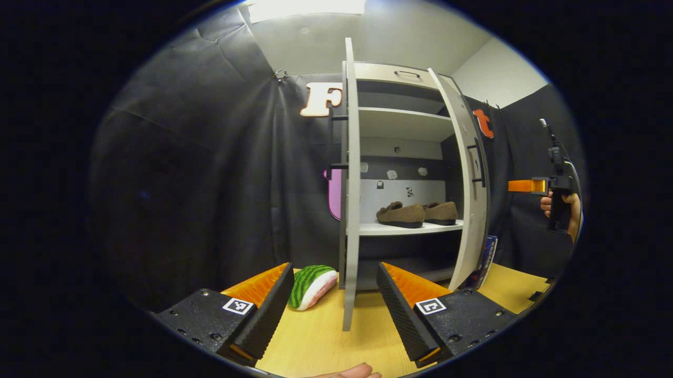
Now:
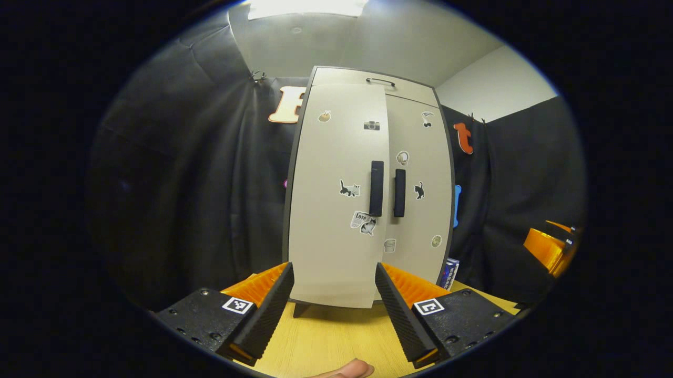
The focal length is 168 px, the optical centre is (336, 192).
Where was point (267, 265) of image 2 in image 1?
[309, 258]
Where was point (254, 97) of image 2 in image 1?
[280, 95]
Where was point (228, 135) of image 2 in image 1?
[262, 130]
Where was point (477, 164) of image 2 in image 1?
[498, 147]
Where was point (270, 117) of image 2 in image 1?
[302, 112]
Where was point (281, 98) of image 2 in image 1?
[309, 94]
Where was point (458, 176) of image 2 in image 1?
[483, 160]
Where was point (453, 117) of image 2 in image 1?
[472, 104]
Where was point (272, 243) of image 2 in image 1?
[315, 236]
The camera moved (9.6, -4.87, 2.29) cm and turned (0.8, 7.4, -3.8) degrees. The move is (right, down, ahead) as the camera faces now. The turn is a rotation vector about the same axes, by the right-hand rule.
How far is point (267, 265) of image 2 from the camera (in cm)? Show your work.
Same point in image 1: (309, 258)
Lens distortion: too large to triangulate
Estimated depth ~ 76.3 cm
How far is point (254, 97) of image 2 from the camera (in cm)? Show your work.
Same point in image 1: (280, 95)
Lens distortion: too large to triangulate
Estimated depth ~ 79.1 cm
